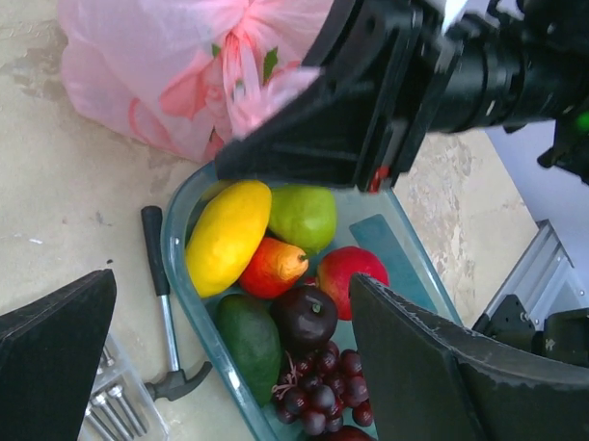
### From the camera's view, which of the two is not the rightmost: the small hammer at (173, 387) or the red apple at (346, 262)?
the small hammer

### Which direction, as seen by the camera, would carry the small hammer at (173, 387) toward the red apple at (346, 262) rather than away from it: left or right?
right

